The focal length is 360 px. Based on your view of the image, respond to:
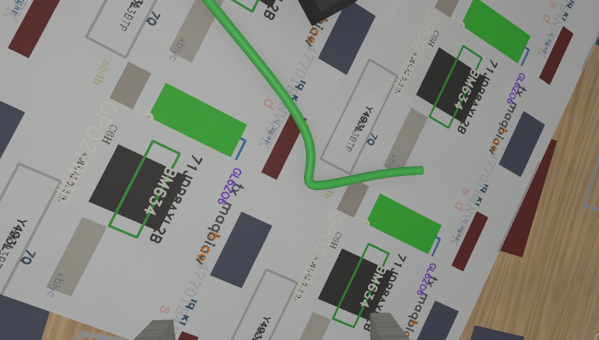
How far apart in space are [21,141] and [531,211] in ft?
1.24

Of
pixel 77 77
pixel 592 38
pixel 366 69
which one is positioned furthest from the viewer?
pixel 592 38

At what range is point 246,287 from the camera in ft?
0.83

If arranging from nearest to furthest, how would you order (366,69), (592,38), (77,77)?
(77,77) < (366,69) < (592,38)

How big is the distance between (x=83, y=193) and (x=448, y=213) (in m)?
0.26

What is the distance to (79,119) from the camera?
0.23 meters

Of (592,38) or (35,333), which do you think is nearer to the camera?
(35,333)

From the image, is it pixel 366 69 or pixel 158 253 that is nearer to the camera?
pixel 158 253

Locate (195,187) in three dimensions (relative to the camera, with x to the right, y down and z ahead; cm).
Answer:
(-7.1, 1.2, 24.3)

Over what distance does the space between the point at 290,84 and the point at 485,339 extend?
0.862 feet

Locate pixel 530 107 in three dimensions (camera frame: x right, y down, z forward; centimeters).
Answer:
(19.1, -5.2, 29.2)

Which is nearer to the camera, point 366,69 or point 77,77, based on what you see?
point 77,77

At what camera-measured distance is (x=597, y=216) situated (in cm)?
31.2

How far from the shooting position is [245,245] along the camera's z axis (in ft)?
0.83

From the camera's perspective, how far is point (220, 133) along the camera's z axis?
0.24m

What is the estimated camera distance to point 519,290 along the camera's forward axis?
0.30 m

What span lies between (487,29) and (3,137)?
0.35 metres

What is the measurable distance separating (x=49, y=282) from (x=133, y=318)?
56 mm

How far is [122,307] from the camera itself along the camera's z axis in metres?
0.24

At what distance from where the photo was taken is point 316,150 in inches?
10.16

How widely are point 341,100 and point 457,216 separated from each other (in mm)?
132

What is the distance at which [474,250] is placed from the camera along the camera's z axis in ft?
0.95

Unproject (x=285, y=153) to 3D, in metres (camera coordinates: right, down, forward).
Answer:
(-0.010, -0.012, 0.254)
